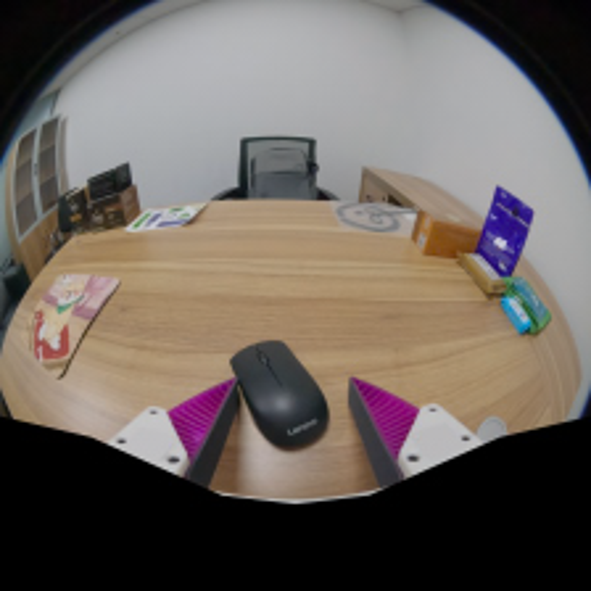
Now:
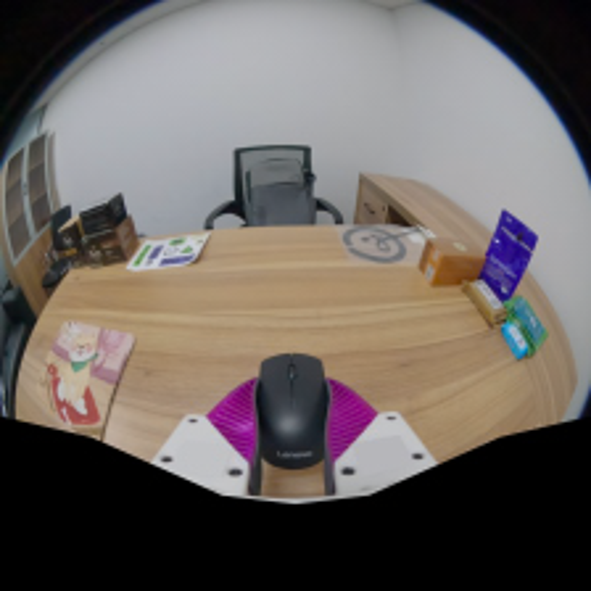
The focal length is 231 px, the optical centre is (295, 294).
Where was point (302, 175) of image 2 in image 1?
[305, 164]
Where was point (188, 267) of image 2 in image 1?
[183, 227]
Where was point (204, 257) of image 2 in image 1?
[199, 220]
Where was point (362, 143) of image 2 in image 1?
[368, 140]
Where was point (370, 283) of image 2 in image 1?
[359, 245]
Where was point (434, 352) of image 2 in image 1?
[424, 309]
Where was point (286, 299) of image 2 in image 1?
[270, 252]
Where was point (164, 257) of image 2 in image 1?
[162, 220]
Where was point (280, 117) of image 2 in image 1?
[288, 111]
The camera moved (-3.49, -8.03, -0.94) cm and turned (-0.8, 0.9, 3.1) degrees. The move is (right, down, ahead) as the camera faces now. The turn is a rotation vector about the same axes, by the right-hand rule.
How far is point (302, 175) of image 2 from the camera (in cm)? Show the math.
Match in image 1: (305, 164)
Lens distortion: too large to triangulate
Depth ≈ 103.5 cm
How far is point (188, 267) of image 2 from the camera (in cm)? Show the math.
Match in image 1: (183, 227)
Lens distortion: too large to triangulate
Depth ≈ 44.4 cm
